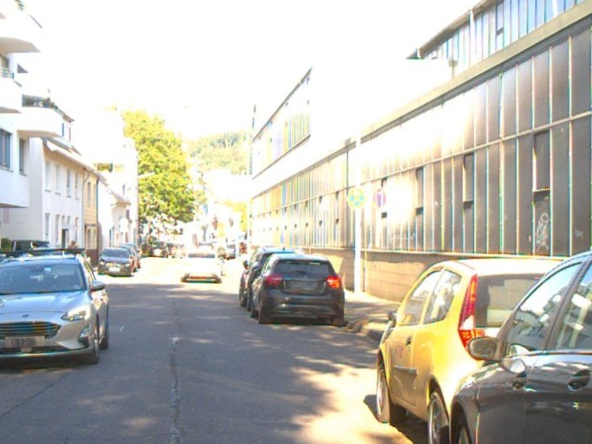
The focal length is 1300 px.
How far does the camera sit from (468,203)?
2604cm

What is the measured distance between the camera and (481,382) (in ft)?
25.7

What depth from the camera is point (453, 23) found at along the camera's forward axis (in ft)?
172

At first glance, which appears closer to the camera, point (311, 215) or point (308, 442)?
point (308, 442)

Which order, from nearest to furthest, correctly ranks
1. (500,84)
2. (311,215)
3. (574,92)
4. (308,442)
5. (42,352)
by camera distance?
(308,442), (42,352), (574,92), (500,84), (311,215)

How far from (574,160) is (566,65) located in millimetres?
1557

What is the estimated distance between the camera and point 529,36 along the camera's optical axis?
2148 cm

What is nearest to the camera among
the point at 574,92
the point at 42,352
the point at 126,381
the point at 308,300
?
the point at 126,381

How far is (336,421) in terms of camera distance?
12.0 m

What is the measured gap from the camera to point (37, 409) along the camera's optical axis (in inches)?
499

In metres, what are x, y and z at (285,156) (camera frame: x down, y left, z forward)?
(-3.17, 0.58, 65.87)

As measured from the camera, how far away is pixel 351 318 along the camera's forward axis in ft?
90.0

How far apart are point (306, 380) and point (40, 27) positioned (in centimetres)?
4076

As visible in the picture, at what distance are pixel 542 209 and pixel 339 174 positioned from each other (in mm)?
24356

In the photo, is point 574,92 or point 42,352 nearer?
point 42,352

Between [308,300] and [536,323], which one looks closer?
[536,323]

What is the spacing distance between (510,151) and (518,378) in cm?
1636

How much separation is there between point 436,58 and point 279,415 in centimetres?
4252

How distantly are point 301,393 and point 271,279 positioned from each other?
41.3 ft

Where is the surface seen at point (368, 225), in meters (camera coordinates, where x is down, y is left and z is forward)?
(0.10, -2.13, 39.28)

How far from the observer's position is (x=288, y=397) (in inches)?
544

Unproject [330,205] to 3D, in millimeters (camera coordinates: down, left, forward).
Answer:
(-586, -1251, 48126)

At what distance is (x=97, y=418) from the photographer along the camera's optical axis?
39.6ft
